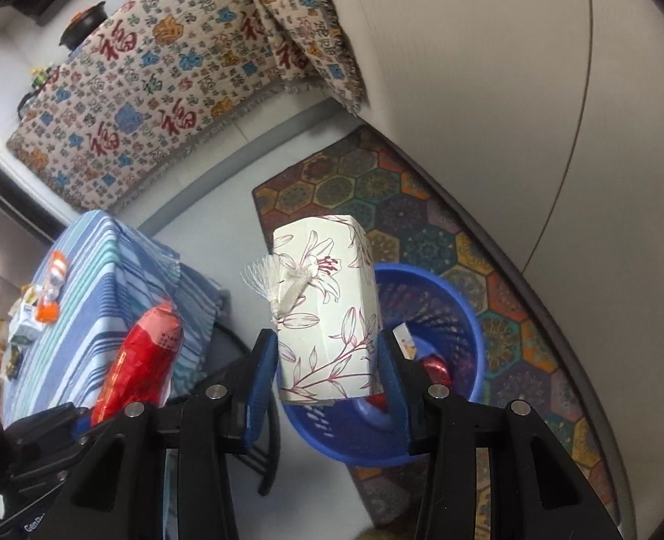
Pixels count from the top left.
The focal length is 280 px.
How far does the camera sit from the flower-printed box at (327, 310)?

Around 11.3 cm.

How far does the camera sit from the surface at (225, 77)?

Around 69.0 cm.

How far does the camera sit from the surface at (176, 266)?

Around 50.7 cm.

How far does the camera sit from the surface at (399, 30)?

Around 31.9 cm.

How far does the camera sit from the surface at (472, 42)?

Around 22.0 cm.

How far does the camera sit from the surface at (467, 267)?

Around 58.0 cm.

